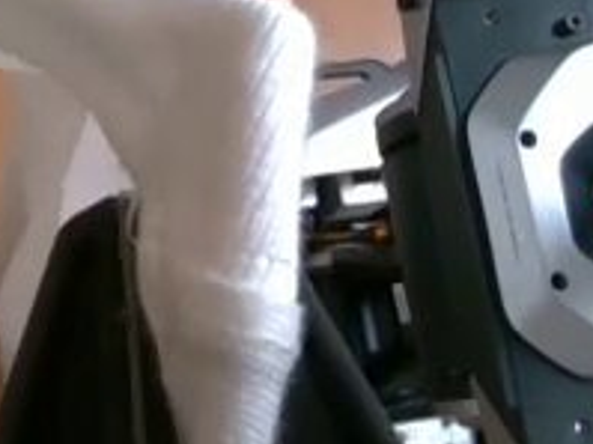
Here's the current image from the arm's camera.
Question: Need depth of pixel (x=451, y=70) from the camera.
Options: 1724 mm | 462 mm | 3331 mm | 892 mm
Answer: 462 mm

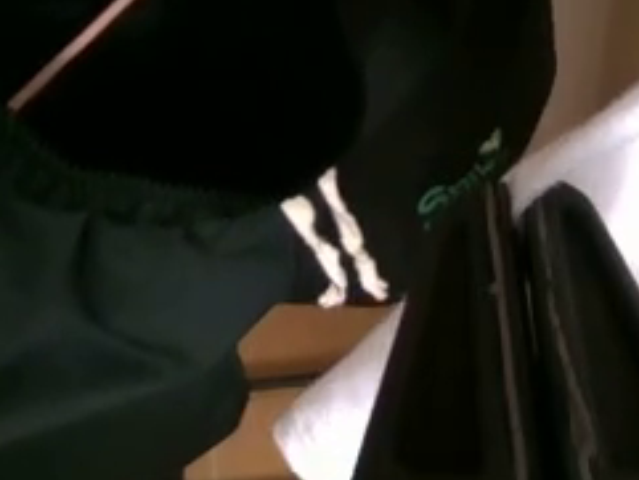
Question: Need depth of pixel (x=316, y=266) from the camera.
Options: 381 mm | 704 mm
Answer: 381 mm

